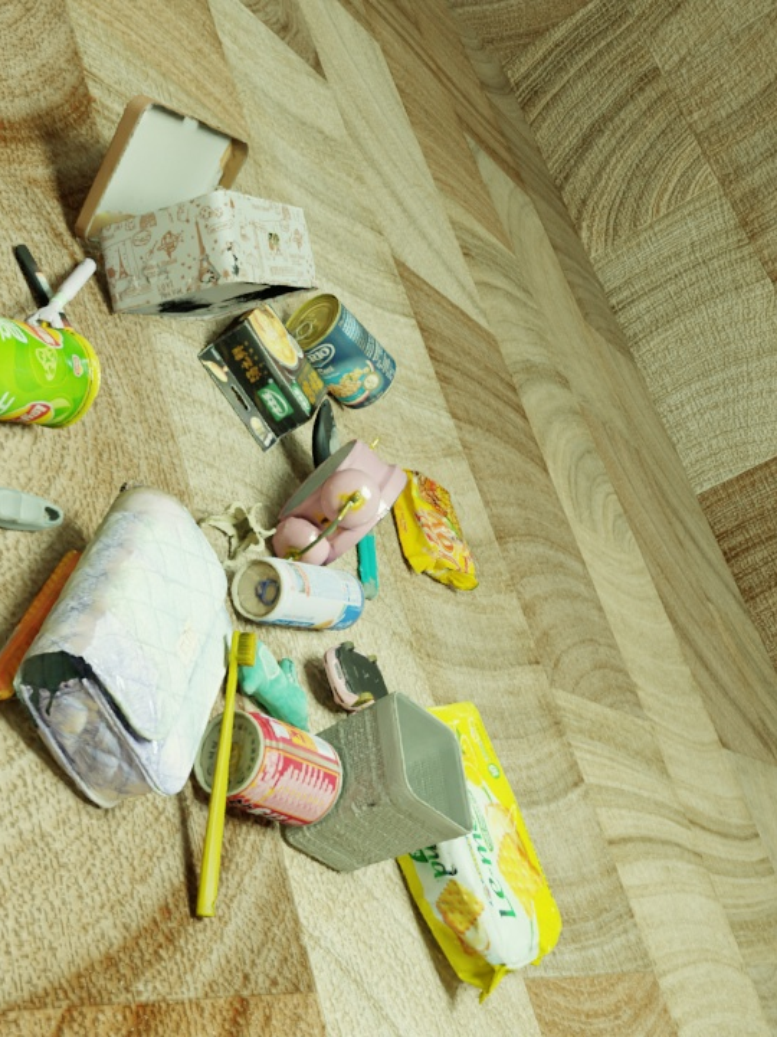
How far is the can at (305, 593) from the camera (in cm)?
109.5
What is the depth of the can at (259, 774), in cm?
92.1
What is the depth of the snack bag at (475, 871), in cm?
111.0
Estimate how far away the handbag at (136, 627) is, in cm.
84.5
